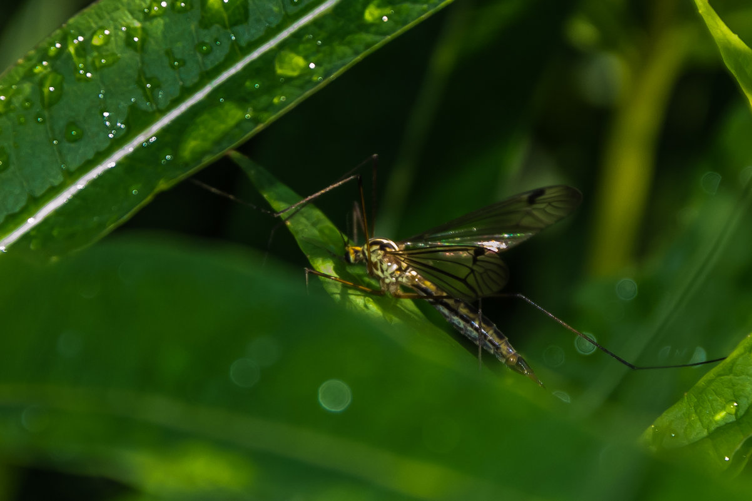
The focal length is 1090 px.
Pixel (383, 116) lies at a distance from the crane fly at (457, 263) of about 1.3 cm.
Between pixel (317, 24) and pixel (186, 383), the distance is 2.4 cm.
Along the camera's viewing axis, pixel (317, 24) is 6.2 cm out.
